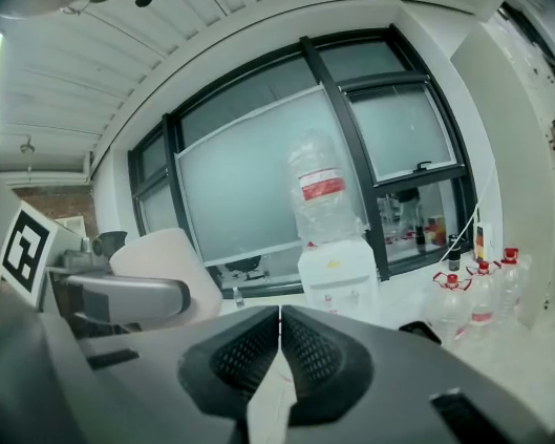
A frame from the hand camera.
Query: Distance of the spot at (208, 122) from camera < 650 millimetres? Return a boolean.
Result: false
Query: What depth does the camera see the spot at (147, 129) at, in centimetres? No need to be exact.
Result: 153
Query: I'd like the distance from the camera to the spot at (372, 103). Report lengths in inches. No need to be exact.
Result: 37
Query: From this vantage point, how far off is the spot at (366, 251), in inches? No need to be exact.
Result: 21
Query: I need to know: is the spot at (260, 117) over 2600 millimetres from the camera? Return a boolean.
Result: false
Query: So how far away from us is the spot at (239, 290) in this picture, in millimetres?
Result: 1478
